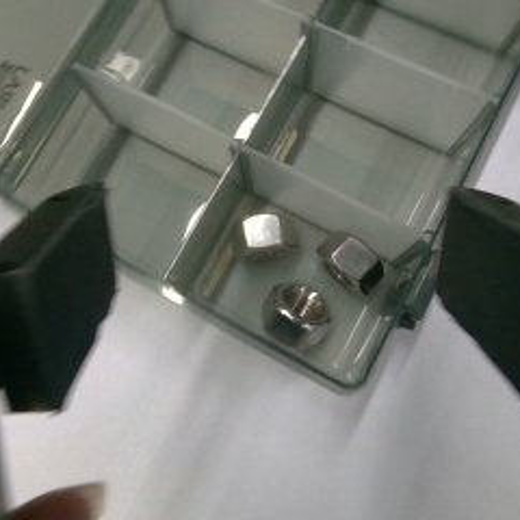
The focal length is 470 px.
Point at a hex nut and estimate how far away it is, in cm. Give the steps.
Position in the image: (269, 232)
Edges: (245, 240), (296, 230)
Apparent span = sqrt((296 - 245)^2 + (240 - 230)^2) = 52 px
True span: about 2.0 cm
Distance from the camera = focal length * true span / apparent span = 470 * 2.0 / 52 = 18.1 cm
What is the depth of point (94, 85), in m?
0.161
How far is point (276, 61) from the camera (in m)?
0.183
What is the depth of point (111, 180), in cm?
19.1
